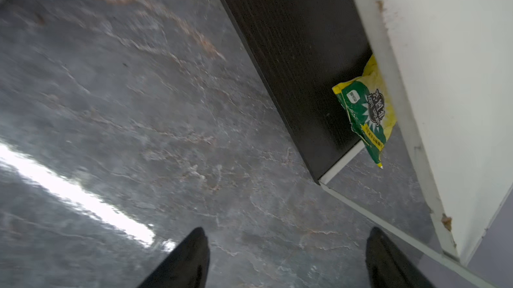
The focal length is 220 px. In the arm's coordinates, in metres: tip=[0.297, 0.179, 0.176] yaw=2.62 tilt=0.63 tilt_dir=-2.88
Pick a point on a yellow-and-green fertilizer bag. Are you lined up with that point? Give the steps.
Yellow-and-green fertilizer bag: at (362, 94)
Going straight down, the gripper lands at: (217, 161)
Gap right in the image ≈ 0.167 m
Gap up in the image ≈ 0.071 m
Image right, in the arm's axes = (cos(yaw), sin(yaw)) = (cos(2.62), sin(2.62)) = (-0.867, 0.498)
Image up, in the arm's axes = (-sin(yaw), cos(yaw)) = (-0.498, -0.867)
Move = gap right * image right + gap up * image up = 0.167 * (-0.867, 0.498) + 0.071 * (-0.498, -0.867) = (-0.180, 0.022) m
Target = tip + move = (0.297, 0.179) + (-0.180, 0.022) = (0.117, 0.201) m
Distance to move = sqrt((-0.180)^2 + 0.022^2) = 0.181 m
Lined up (within 0.02 m)? 0.181 >= 0.02, so no
